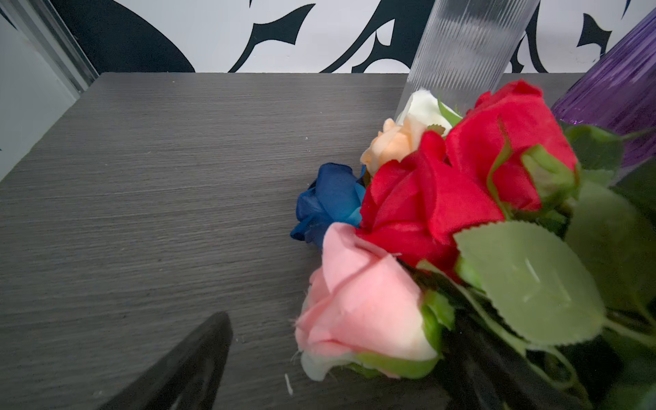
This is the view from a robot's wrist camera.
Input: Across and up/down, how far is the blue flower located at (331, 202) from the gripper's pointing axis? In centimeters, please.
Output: left 0.1 centimeters, up 2.3 centimeters
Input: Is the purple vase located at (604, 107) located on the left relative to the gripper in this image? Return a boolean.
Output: false
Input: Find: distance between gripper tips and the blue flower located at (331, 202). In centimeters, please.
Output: 6.4 centimeters
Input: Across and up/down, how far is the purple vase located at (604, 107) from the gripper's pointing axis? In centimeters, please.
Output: right 29.2 centimeters, up 5.7 centimeters
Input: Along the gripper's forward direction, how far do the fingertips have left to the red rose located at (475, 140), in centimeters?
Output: 3.7 centimeters
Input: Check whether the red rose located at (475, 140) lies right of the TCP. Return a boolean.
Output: true
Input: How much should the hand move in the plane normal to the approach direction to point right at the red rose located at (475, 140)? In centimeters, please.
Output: right 6.1 centimeters, up 6.3 centimeters
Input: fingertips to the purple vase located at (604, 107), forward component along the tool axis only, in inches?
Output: 7.6 inches
